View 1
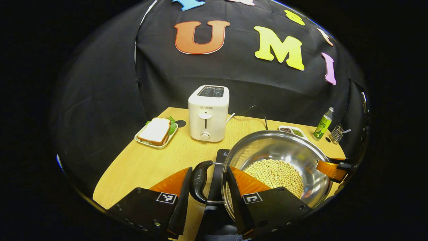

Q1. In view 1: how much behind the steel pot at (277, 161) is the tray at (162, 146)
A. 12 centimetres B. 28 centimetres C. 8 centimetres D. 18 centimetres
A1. C. 8 centimetres

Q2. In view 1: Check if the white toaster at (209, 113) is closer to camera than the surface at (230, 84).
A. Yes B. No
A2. A. Yes

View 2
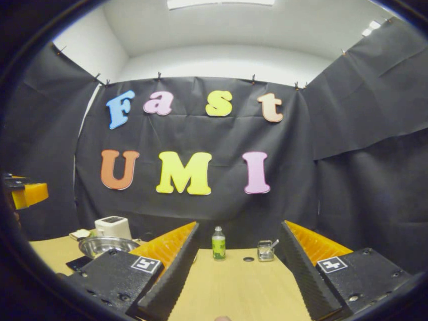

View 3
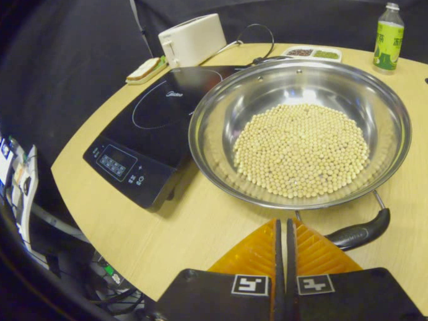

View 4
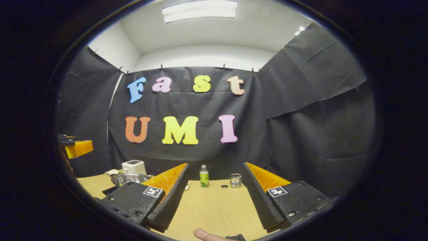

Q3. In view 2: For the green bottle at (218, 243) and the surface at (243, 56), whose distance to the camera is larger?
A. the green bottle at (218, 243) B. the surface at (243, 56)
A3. B. the surface at (243, 56)

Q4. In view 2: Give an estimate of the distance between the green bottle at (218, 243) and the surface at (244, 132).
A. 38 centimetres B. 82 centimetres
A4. B. 82 centimetres

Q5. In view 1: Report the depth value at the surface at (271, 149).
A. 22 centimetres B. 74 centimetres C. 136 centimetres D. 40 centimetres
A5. A. 22 centimetres

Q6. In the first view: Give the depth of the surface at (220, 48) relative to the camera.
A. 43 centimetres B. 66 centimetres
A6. A. 43 centimetres

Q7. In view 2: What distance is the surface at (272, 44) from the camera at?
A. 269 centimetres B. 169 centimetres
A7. B. 169 centimetres

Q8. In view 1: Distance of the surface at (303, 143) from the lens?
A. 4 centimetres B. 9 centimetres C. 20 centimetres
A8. C. 20 centimetres

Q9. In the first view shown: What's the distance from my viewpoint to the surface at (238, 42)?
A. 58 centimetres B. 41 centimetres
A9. B. 41 centimetres

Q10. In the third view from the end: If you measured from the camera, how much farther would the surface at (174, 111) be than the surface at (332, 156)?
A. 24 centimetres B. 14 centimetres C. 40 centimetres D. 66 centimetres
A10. C. 40 centimetres

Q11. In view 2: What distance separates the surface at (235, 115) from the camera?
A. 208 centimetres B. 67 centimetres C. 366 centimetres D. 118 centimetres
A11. D. 118 centimetres

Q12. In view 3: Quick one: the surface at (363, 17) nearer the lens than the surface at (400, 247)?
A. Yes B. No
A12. B. No

